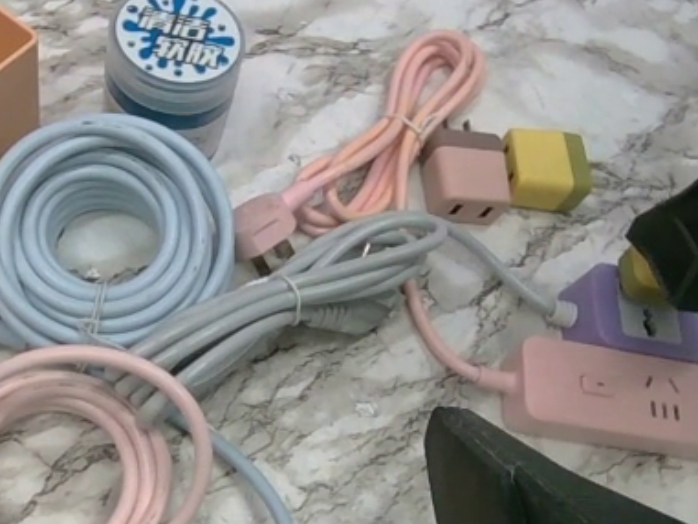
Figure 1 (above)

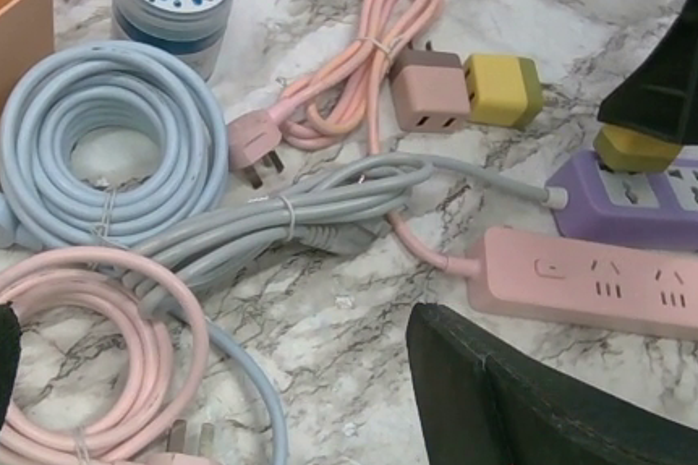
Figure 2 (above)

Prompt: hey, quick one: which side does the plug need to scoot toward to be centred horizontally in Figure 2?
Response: left

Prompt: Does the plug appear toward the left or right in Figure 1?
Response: right

